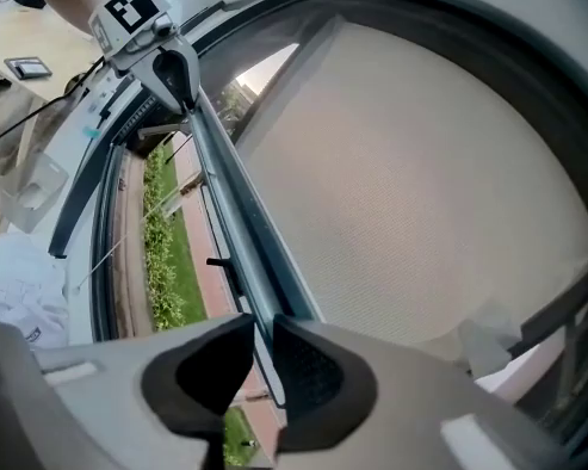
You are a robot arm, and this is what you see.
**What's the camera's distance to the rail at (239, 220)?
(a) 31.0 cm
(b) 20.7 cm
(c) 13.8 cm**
(c) 13.8 cm

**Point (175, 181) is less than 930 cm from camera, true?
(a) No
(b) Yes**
(b) Yes

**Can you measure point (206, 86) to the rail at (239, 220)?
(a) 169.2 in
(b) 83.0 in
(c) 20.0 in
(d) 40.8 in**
(c) 20.0 in

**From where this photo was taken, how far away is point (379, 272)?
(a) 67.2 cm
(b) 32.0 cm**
(b) 32.0 cm

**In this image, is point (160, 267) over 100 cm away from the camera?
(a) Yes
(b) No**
(a) Yes

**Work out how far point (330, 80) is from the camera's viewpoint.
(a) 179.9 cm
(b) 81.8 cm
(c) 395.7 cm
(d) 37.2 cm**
(d) 37.2 cm

